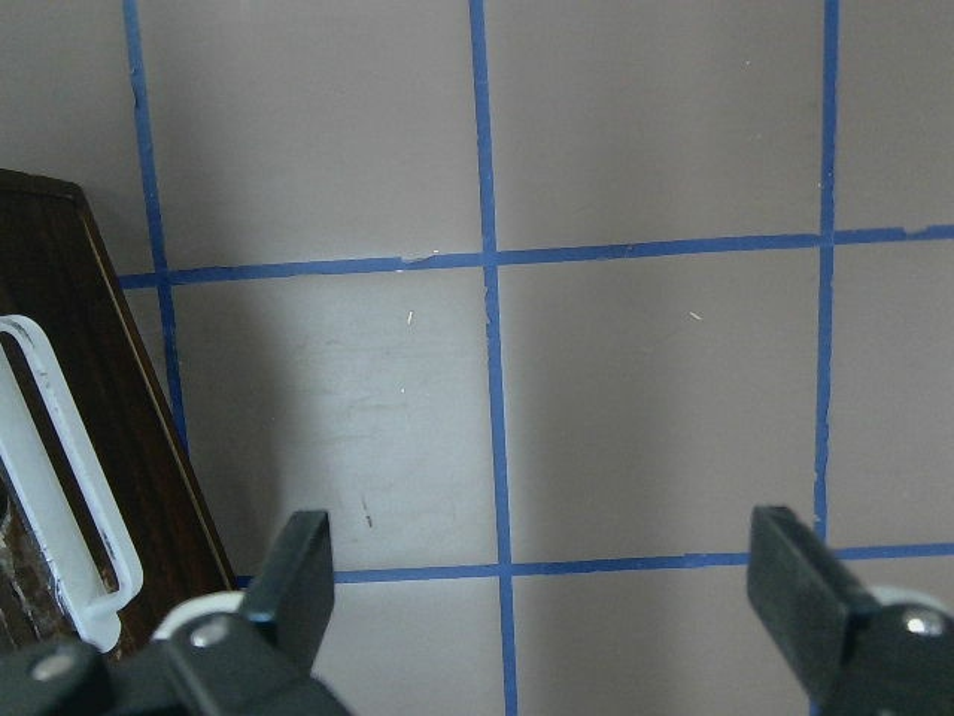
> Would you say the handle at pixel (84, 597) is left or right of the gripper?
Left
> Based on the wrist camera, what up or down move of the end effector aligns it with the handle at pixel (84, 597)? In cm, please.
12.8 centimetres down
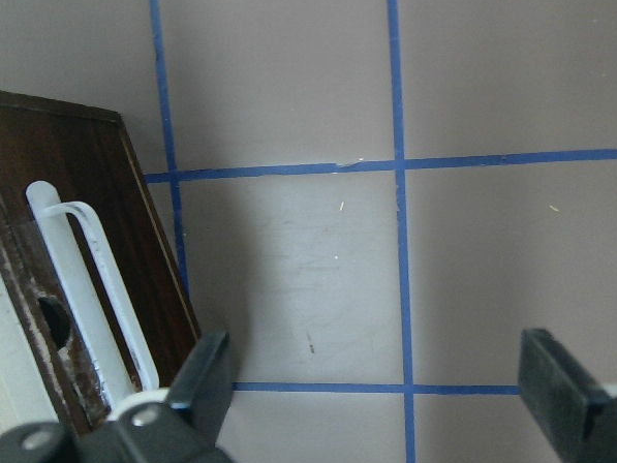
> Would you say the handle at pixel (49, 210) is left or right of the gripper?
Left
> Based on the wrist camera, what up or down move of the end effector aligns it with the handle at pixel (49, 210)? In cm, please.
0.8 centimetres up
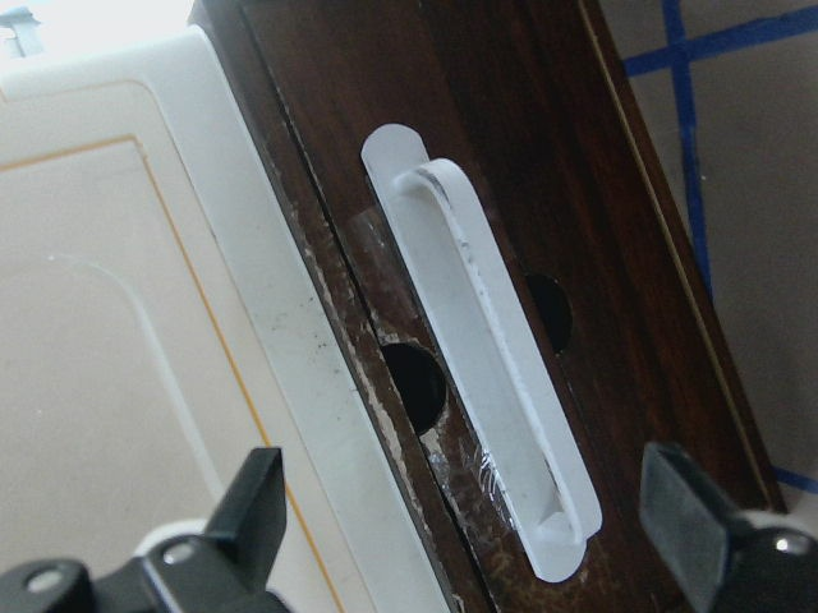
> Based on the wrist camera, what up or down move of the end effector aligns it with the handle at pixel (430, 203)? In cm, please.
6.1 centimetres up
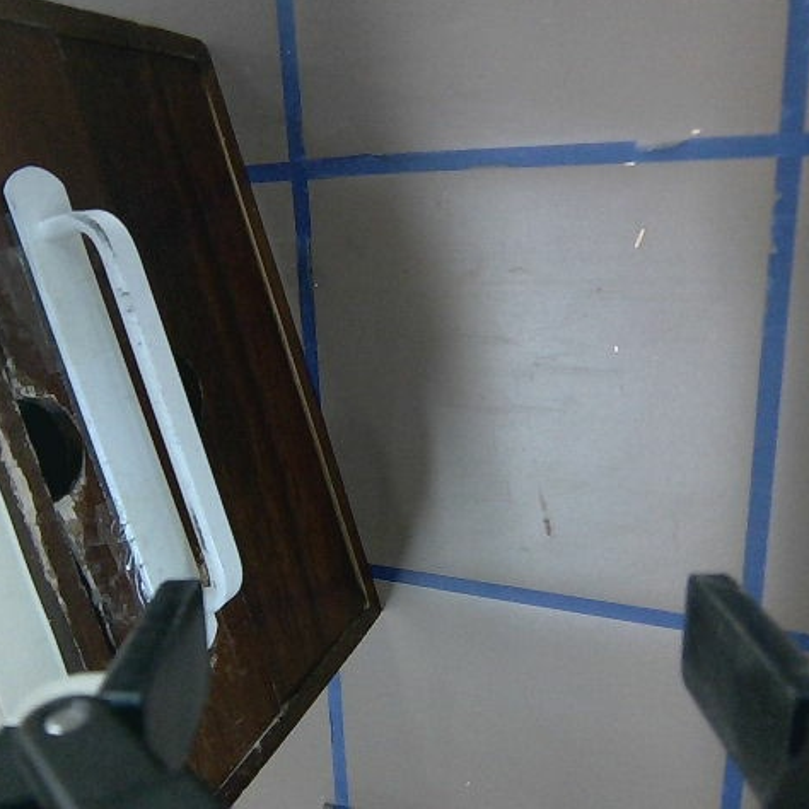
> Based on the wrist camera, what up or down move of the end effector aligns it with the handle at pixel (48, 224)? In cm, please.
7.2 centimetres up
